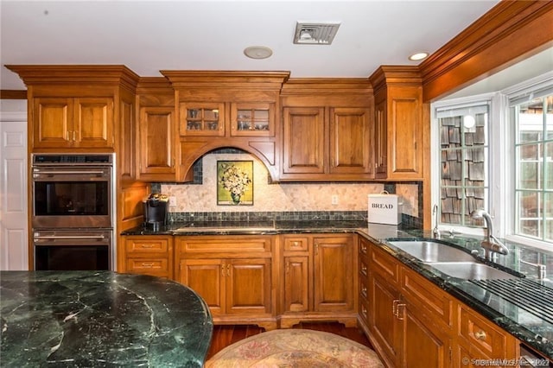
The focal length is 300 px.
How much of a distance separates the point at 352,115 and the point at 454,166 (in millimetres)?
1088

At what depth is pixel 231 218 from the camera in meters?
3.47

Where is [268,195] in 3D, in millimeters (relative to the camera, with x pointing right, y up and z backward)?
(-97, -137, -3500)

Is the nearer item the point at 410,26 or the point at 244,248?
the point at 410,26

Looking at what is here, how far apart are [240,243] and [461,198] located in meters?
2.08

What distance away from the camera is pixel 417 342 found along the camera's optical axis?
175cm

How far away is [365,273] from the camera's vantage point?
270 centimetres

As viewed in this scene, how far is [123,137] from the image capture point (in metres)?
2.88

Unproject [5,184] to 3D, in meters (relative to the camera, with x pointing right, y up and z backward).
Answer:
(-3.20, -0.01, -3.51)

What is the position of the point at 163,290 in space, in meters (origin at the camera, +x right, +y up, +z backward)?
(-0.52, -0.50, -1.38)

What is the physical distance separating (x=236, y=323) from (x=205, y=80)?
7.83 ft

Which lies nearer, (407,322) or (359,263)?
(407,322)

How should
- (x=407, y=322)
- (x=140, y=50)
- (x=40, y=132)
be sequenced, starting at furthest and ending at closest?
1. (x=40, y=132)
2. (x=140, y=50)
3. (x=407, y=322)

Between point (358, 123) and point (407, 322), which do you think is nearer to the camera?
point (407, 322)

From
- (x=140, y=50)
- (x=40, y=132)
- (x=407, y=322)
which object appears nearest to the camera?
(x=407, y=322)

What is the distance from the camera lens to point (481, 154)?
99.8 inches

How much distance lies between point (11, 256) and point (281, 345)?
3.38 metres

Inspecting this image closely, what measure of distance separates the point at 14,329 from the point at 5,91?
3.56m

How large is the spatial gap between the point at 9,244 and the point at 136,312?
139 inches

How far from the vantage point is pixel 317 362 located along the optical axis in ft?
7.66

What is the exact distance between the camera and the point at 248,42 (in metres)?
2.21

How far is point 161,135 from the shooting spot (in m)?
3.10

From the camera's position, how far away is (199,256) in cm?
285
